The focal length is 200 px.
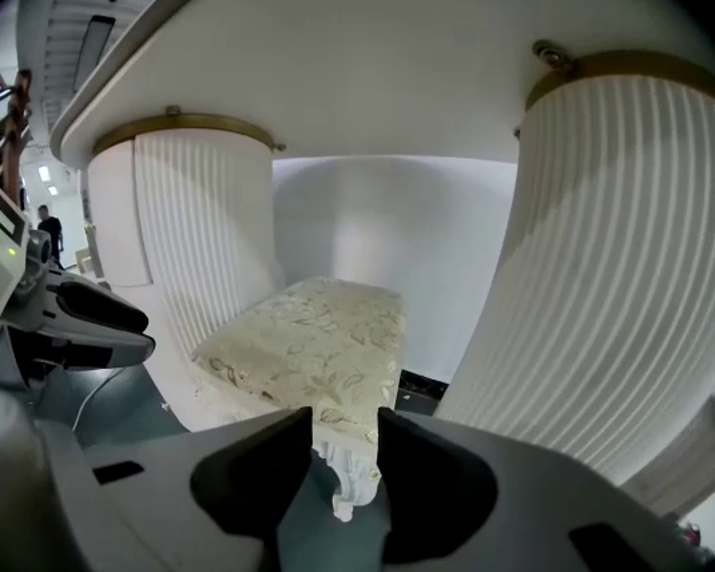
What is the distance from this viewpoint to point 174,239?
24.0 centimetres

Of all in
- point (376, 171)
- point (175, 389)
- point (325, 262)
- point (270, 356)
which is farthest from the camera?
point (325, 262)

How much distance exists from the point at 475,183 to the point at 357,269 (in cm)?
40.2

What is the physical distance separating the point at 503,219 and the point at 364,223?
1.215ft

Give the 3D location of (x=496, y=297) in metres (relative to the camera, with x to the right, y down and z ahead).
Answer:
(0.138, 0.009, 0.180)

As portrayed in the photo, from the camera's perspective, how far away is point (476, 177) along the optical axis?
1.437 feet

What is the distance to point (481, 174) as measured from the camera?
431mm

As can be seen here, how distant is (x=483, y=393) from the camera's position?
0.17m

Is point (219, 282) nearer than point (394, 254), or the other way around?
point (219, 282)

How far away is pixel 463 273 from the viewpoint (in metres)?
0.52

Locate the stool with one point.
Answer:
(309,338)

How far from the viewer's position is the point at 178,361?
0.30 meters

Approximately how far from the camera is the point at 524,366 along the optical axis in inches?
5.09

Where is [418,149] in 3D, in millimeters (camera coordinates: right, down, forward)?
(133, -297, 392)

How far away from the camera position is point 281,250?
0.73 m

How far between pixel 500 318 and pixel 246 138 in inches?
17.50

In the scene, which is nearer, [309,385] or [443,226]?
[309,385]

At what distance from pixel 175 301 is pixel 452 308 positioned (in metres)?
0.65
